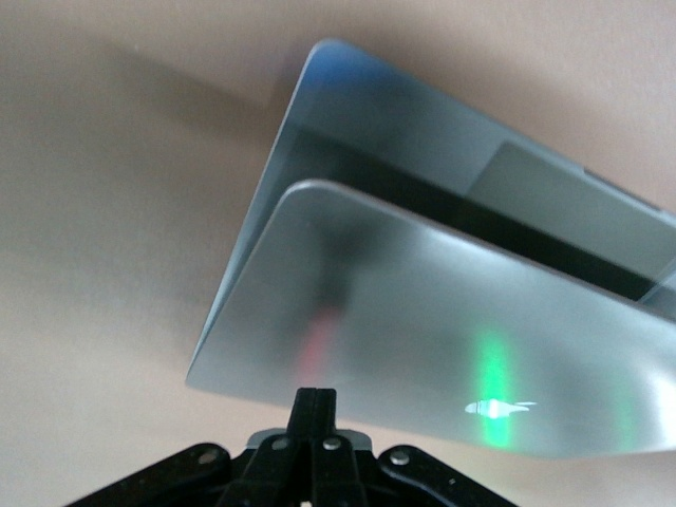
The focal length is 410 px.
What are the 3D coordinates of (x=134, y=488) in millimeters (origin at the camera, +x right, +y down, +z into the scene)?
(-49, 55, 96)

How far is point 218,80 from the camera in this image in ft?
0.50

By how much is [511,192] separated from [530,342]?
0.272 feet

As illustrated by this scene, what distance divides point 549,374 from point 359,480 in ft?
0.59

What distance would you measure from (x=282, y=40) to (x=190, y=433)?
267 millimetres

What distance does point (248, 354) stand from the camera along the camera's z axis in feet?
0.76

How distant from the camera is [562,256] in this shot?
8.22 inches

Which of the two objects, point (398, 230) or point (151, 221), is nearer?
point (398, 230)

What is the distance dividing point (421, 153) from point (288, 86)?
6.0cm

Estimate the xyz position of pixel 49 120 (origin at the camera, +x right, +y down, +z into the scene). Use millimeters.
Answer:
(-113, -53, 157)

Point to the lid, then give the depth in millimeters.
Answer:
[423, 329], 208 millimeters

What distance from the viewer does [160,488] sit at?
0.316 feet

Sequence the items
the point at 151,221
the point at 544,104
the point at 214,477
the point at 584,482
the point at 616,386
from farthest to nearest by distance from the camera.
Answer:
the point at 584,482
the point at 616,386
the point at 151,221
the point at 544,104
the point at 214,477

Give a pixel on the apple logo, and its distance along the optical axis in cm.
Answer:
(499, 406), 27.0 cm

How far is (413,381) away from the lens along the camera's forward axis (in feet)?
0.81

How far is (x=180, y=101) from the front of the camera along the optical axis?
0.16 meters

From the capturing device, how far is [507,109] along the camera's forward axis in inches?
6.52

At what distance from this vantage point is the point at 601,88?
0.16m

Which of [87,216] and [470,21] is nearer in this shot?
[470,21]
